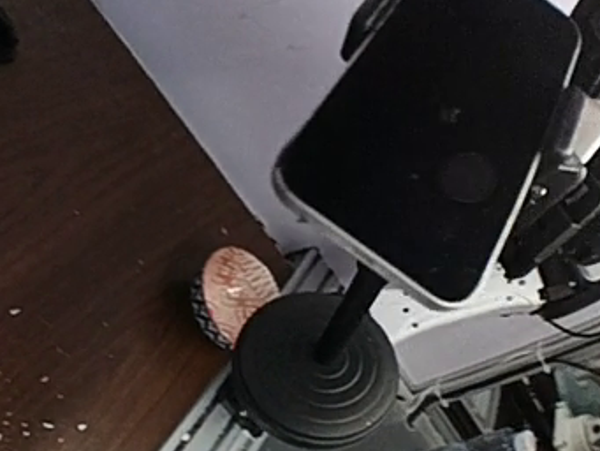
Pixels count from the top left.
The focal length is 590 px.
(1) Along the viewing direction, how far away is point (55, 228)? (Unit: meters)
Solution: Roughly 0.538 m from the viewpoint.
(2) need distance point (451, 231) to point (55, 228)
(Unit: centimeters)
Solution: 46.2 cm
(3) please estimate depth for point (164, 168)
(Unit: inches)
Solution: It's roughly 27.3 in from the lens.
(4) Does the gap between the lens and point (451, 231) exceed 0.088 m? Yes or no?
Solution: Yes
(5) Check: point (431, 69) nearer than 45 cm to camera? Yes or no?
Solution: Yes
